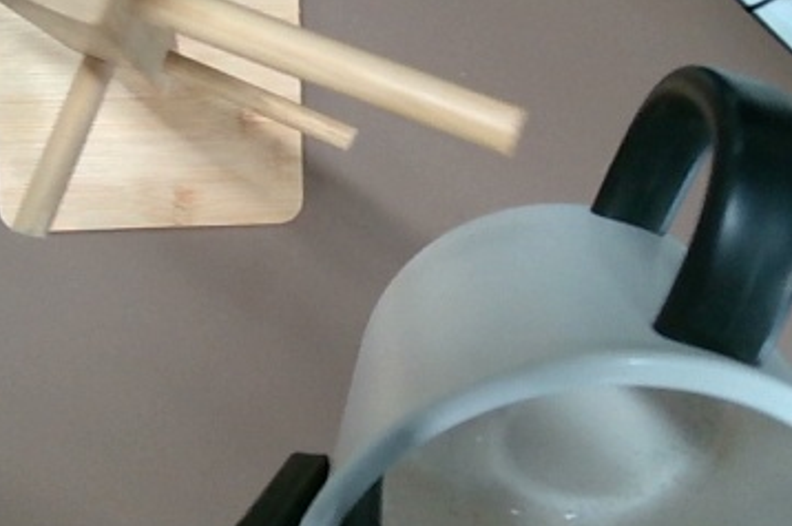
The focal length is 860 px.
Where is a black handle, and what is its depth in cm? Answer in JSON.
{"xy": [726, 308], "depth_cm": 11.0}
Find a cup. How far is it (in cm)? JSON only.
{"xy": [558, 321], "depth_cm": 12.0}
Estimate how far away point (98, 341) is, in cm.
47.5
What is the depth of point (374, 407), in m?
0.127
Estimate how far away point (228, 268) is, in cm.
48.7
